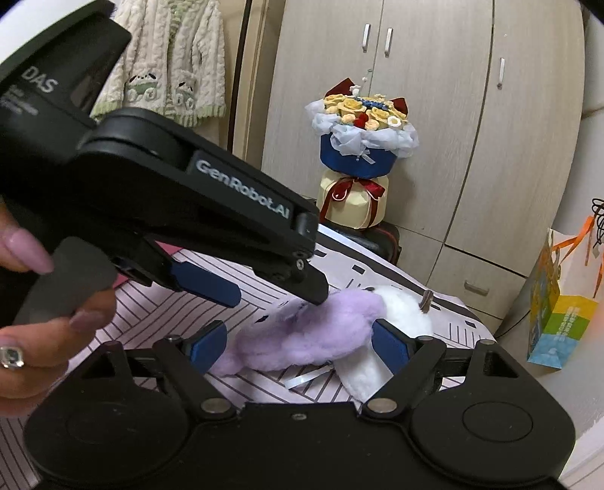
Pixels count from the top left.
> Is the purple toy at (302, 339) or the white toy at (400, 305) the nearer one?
the purple toy
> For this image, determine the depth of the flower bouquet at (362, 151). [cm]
58 cm
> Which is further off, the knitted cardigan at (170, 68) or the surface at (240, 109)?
the surface at (240, 109)
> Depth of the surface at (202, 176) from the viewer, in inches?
3 in
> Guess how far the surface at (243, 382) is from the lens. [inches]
7 in
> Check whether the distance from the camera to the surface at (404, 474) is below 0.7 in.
no
